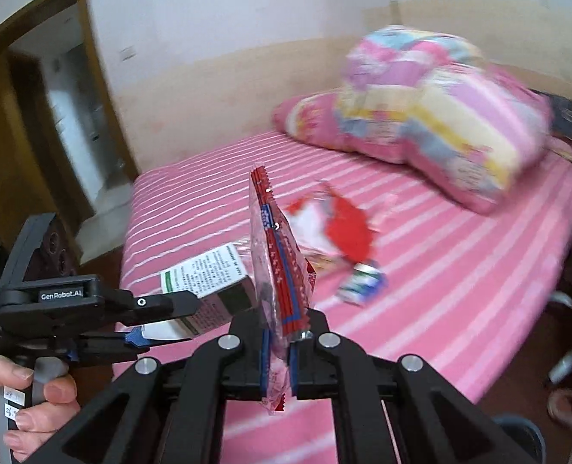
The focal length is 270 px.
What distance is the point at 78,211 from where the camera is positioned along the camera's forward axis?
2334 mm

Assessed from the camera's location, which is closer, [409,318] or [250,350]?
[250,350]

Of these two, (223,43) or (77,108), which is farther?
(77,108)

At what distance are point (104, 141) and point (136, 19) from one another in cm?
316.4

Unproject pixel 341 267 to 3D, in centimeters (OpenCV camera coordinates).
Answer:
(10.3, 6.7, 48.6)

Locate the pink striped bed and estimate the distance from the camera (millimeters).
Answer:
[426,294], 384 millimeters

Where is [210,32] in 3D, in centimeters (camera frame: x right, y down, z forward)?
(-48.4, -131.3, 132.0)

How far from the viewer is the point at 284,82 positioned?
5.571 ft

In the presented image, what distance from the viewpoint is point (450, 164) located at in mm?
528

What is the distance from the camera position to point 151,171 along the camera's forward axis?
1.306m

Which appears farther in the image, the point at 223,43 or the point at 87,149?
the point at 87,149

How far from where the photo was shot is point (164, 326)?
18.8 cm

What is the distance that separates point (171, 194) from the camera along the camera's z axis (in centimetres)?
98.3

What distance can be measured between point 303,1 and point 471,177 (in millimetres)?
1897

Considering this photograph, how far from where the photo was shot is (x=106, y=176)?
10.630ft

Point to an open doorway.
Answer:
(61, 93)

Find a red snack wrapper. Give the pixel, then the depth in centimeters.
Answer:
(280, 260), 10.0 centimeters

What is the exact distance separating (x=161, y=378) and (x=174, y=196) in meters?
0.990

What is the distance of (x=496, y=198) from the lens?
471mm

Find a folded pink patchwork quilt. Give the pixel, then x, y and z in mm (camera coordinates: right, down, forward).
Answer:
(439, 114), at (374, -280, 514)

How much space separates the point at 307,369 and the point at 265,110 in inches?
74.85
